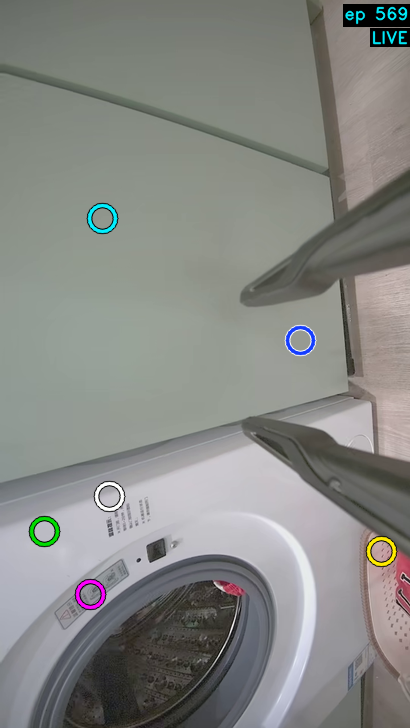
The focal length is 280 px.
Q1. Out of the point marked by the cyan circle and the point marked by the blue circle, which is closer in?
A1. the point marked by the cyan circle

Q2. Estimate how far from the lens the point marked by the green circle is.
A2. 27 centimeters

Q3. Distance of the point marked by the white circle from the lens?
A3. 30 centimeters

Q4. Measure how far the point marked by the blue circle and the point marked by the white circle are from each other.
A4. 37 centimeters

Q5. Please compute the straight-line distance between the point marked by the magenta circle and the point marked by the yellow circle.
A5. 49 centimeters

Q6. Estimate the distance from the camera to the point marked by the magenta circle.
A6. 31 centimeters

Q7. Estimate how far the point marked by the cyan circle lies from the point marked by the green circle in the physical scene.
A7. 34 centimeters

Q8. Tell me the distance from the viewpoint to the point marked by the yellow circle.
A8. 51 centimeters

